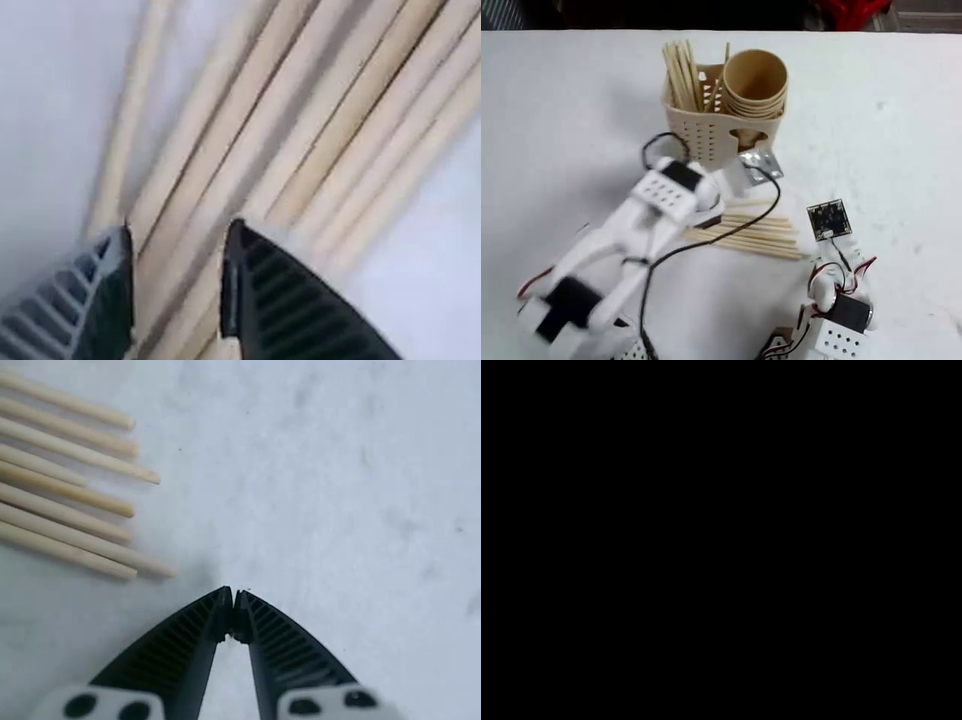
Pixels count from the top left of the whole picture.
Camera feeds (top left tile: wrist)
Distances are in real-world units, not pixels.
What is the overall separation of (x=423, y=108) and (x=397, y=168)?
0.045ft

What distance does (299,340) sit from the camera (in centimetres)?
10.8

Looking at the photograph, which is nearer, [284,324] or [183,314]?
[284,324]

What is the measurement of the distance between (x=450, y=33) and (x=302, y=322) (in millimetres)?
71

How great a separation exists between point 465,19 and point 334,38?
0.98 inches

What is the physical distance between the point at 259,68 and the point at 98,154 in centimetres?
4.0

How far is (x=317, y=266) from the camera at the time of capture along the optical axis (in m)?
0.171

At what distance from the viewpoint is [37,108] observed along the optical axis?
160mm

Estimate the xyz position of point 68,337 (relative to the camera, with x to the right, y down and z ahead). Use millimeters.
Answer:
(-24, 22, 107)

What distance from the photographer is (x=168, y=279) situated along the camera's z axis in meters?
0.173

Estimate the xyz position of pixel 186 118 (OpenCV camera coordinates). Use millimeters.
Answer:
(-11, -13, 159)

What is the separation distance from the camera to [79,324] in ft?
0.358

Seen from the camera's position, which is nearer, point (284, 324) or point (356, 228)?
point (284, 324)

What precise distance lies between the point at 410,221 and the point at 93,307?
0.079 meters

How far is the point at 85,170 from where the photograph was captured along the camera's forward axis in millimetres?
164

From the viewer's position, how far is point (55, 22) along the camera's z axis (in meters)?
0.153

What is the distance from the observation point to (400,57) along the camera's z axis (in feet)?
0.507

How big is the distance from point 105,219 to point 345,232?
5.2 cm

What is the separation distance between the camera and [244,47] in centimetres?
15.5

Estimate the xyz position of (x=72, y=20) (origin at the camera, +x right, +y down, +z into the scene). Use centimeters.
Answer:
(-3.5, -3.3, 15.3)
